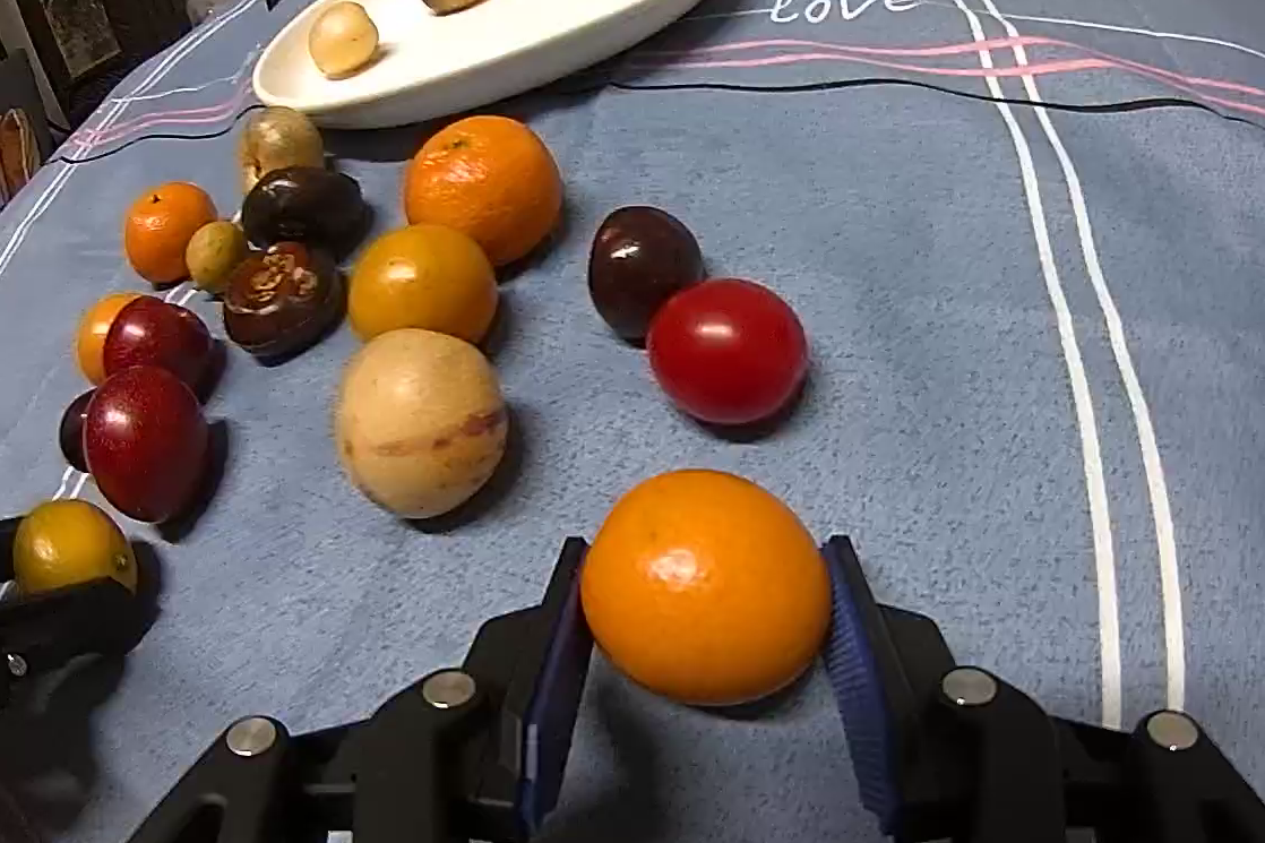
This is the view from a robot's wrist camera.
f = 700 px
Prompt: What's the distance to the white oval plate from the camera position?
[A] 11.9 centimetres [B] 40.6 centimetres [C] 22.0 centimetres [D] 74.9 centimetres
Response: [C]

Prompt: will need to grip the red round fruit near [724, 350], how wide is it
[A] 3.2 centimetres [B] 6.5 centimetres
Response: [A]

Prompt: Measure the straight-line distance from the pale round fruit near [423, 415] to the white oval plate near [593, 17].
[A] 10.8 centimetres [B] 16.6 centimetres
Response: [B]

